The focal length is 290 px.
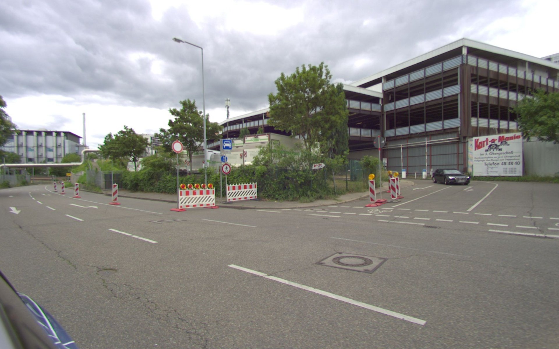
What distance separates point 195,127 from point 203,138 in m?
1.34

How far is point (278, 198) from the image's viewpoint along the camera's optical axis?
17308 mm

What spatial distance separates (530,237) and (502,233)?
683mm

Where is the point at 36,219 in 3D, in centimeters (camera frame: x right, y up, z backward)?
(-861, -161, -1050)

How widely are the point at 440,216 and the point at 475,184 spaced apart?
703 inches

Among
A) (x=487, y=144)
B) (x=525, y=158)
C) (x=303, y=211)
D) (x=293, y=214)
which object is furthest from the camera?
(x=487, y=144)

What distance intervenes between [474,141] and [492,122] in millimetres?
3133

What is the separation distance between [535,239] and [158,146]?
99.4 feet

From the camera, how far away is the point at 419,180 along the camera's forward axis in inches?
1275

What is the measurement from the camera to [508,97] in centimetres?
3994

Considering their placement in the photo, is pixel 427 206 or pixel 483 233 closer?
pixel 483 233

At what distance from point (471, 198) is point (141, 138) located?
34481 millimetres

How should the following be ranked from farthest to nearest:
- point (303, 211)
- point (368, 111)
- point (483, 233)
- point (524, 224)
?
point (368, 111), point (303, 211), point (524, 224), point (483, 233)

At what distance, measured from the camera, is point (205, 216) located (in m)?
11.2

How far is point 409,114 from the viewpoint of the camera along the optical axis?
48.3 metres

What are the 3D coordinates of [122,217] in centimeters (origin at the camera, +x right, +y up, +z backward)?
(-589, -163, -1117)

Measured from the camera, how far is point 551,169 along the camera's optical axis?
1137 inches

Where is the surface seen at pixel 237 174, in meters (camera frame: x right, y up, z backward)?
(-2.58, -0.10, -19.79)

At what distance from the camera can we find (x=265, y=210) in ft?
43.1

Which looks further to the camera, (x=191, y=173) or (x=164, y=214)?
(x=191, y=173)

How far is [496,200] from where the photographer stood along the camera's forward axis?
47.0ft

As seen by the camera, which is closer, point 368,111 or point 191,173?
point 191,173

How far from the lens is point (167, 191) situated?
26.6 m
